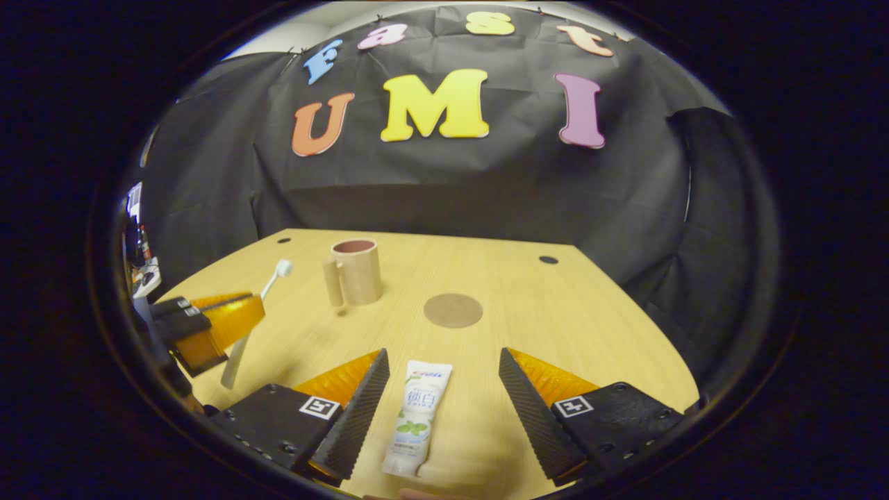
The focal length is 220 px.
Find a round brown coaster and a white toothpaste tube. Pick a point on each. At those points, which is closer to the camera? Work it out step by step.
Round brown coaster: pixel (453, 310), depth ≈ 33.6 cm
White toothpaste tube: pixel (417, 417), depth ≈ 14.6 cm
Compare the depths: 14.6 < 33.6
Closer: white toothpaste tube
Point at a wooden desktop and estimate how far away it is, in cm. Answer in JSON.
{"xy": [583, 326], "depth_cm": 27.9}
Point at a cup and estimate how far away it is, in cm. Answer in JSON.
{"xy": [355, 271], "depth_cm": 31.7}
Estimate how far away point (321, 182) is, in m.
0.713
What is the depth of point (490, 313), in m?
0.327
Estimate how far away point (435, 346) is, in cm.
25.9
